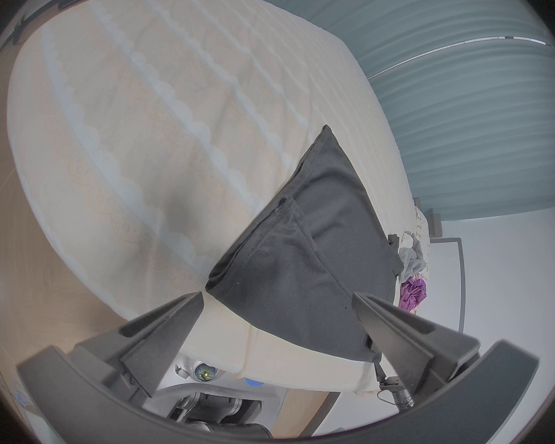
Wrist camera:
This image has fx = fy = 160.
Distance to the spot at pixel (x=229, y=350) exceeds distance to the spot at pixel (x=388, y=307) by how much, in centimetres?
Relative to the spot at pixel (x=388, y=307), the spot at pixel (x=229, y=350) is further back by 6.4 centimetres.
Tell me the distance between the camera and the spot at pixel (x=312, y=137). Report lengths in centimetres.
From where the picture was taken, the spot at pixel (x=312, y=137) is about 23.8 centimetres away.
Looking at this photo, is the spot at pixel (x=289, y=225) farther from the camera than the spot at pixel (x=337, y=183)?
No.
Find the real distance, not the image one, between the spot at pixel (x=388, y=307) and the spot at pixel (x=337, y=183). Report lengths in centimetres.
Going straight from the spot at pixel (x=388, y=307) to the spot at pixel (x=337, y=183) covers 22.9 centimetres.
Calculate the distance from the spot at pixel (x=258, y=294) to the spot at pixel (x=289, y=225). Report lengths in centimetres.
distance from the spot at pixel (x=258, y=294) to the spot at pixel (x=289, y=225) is roughly 8.0 centimetres
